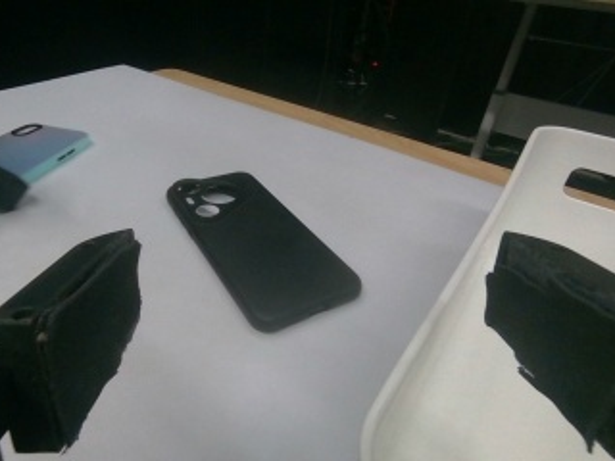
The point at x=375, y=81 further away than the point at x=24, y=54? Answer yes or no.

Yes

Which is farther away in this picture, the point at x=527, y=244 or the point at x=304, y=365?

The point at x=304, y=365

If you measured from the camera, would the point at x=394, y=302 or the point at x=446, y=60 be closer?

The point at x=394, y=302

How far is the point at x=537, y=415 from me, looking through this camera?

21.0 centimeters

How far off is the point at x=394, y=302 from the point at x=375, y=81?

193.7 centimeters

